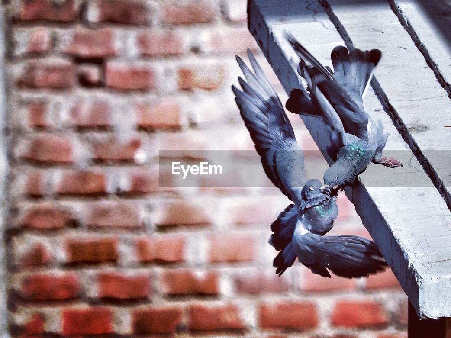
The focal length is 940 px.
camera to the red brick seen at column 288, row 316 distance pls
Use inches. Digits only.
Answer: 134.2
